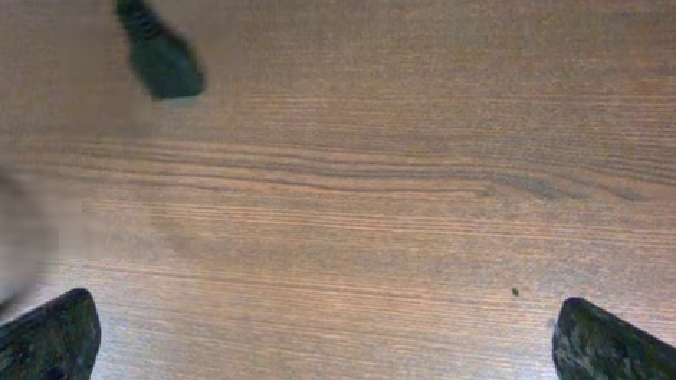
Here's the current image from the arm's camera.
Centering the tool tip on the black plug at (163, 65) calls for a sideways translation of six inches left.
